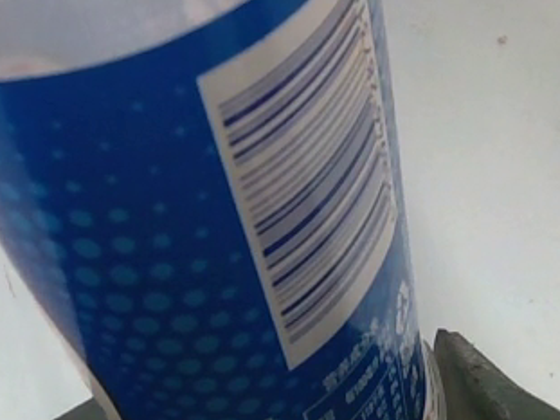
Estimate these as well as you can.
1. How far away from the viewer does the spot at (481, 411) sit?
0.102 m.
2. Which is the more faraway one, the spot at (49, 384) or the spot at (195, 267)?
The spot at (49, 384).
3. What is the distance between the camera and the spot at (404, 330)?
0.094 m.
4. The spot at (240, 238) or the spot at (429, 204), which one's closer?
The spot at (240, 238).
